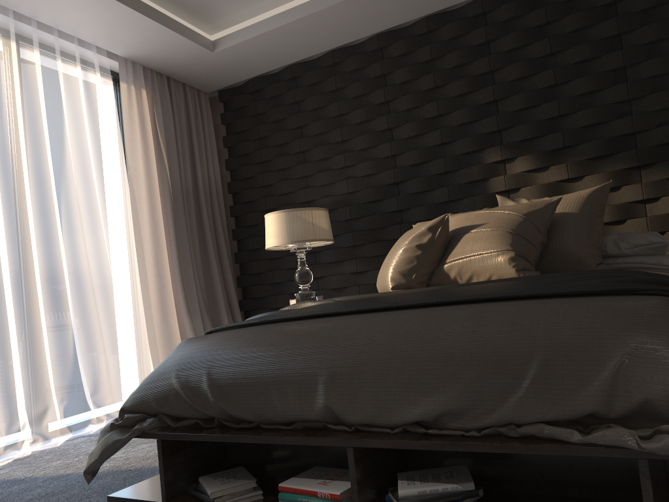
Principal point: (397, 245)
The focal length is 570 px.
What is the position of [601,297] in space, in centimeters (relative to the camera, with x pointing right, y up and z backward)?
(57, -15, -162)

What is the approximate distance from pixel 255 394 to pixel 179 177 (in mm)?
3013

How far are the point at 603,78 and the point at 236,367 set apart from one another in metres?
2.72

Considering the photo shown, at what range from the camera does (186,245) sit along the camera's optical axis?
14.3 feet

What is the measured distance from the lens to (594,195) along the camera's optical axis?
2.95 meters

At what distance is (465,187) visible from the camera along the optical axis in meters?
3.87

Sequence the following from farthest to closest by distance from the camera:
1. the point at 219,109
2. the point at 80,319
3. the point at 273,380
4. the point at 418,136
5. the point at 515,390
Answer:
the point at 219,109, the point at 418,136, the point at 80,319, the point at 273,380, the point at 515,390

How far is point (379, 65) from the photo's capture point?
416 cm

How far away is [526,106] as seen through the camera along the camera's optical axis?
364cm

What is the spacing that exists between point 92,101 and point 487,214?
2779mm

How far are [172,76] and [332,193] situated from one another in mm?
1577

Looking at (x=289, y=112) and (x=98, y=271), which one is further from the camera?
(x=289, y=112)

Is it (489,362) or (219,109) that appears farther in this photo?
(219,109)

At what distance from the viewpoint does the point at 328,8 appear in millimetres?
3731

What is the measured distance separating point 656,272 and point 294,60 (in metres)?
3.15

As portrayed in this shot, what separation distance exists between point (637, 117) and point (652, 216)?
22.6 inches

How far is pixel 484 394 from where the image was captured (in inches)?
58.6

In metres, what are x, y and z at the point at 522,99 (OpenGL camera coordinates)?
(0.79, 0.93, -3.66)

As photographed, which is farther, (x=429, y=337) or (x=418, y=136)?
(x=418, y=136)

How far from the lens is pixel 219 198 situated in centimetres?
489

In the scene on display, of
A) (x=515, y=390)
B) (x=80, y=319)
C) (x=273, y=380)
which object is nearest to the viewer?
(x=515, y=390)

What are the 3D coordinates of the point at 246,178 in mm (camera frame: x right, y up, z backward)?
(-1264, 556, -4810)

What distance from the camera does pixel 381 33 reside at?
4152 millimetres
